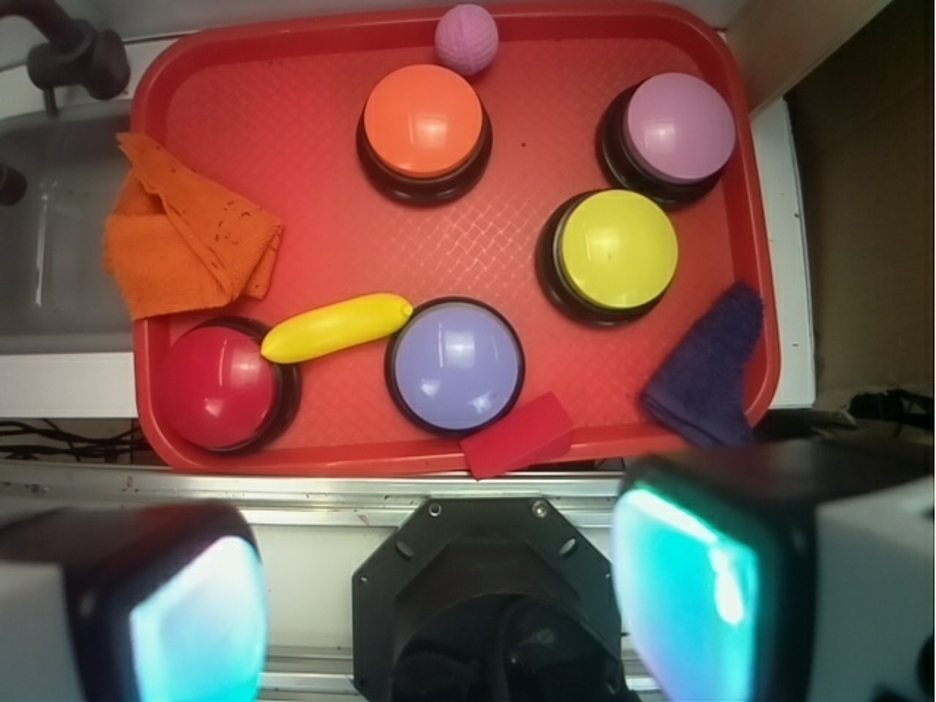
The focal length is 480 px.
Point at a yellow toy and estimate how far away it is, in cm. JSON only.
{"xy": [338, 329], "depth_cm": 28.6}
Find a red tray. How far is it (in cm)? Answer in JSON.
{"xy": [294, 132], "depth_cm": 31.7}
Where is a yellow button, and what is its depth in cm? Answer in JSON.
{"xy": [614, 249], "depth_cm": 28.3}
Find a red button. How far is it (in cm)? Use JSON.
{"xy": [217, 383], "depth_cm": 27.6}
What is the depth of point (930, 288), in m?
0.24
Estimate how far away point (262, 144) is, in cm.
31.6
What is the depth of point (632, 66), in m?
0.32
